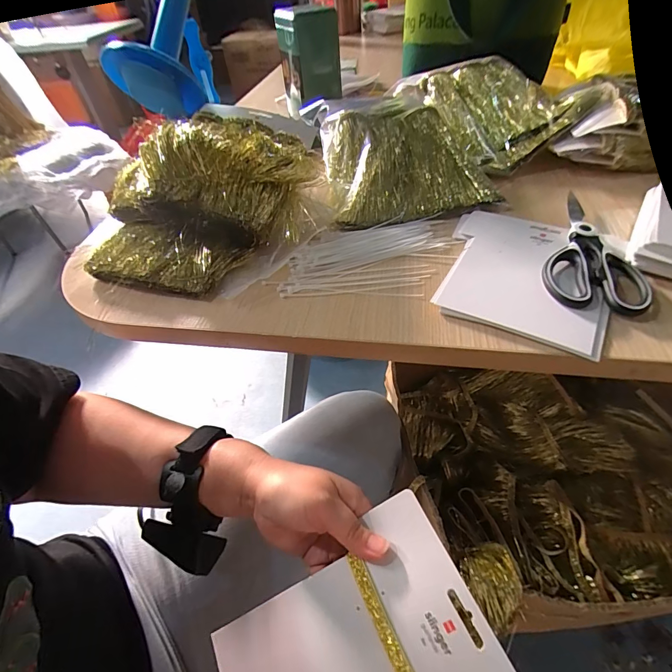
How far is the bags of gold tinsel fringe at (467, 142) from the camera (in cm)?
51.9
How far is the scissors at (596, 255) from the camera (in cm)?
37.4
